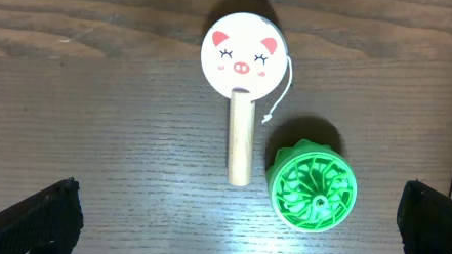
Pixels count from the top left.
**Question:** To move the view from the round green ridged toy over to the wooden handle, should the camera pan right or left?
**Answer:** Left

**Question:** If every pixel's y were replaced by height minus y, which side would the round green ridged toy land on, left or right?
**Answer:** Right

